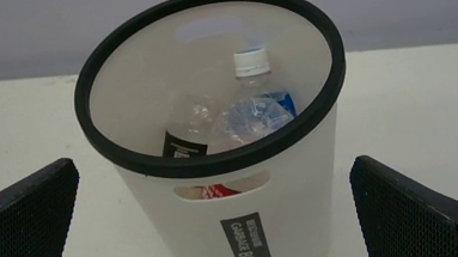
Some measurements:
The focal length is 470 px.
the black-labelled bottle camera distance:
0.424 m
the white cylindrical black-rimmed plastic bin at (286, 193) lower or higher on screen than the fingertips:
lower
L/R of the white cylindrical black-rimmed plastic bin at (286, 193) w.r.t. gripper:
right
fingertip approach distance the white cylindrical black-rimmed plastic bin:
0.074 m
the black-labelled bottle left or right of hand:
left
